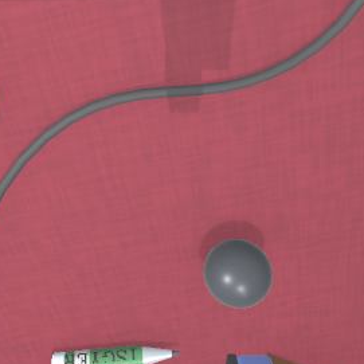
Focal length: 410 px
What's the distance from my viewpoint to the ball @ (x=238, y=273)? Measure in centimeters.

23.2 cm

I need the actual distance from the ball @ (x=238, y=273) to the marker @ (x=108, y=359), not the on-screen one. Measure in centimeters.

12.4 cm

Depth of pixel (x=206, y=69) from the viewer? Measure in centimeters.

20.6 cm

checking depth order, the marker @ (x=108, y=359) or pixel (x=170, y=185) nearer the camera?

pixel (x=170, y=185)

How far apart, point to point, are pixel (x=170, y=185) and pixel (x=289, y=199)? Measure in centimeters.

7.3 cm

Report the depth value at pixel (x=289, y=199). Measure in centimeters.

25.5 cm

